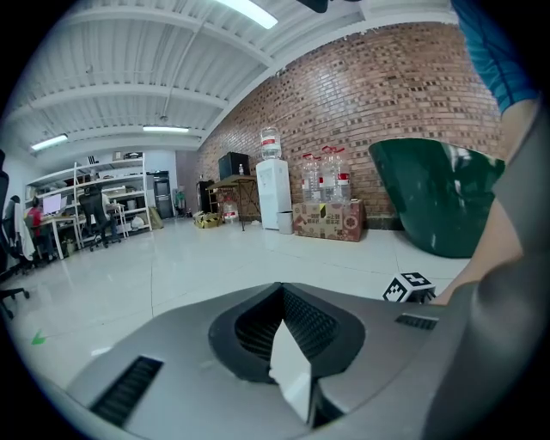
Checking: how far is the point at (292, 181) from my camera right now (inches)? 67.0
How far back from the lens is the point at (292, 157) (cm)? 162.8
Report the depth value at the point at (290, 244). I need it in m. 1.065
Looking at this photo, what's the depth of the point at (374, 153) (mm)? 679
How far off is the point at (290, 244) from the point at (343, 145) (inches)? 45.5
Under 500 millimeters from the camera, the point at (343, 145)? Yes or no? no
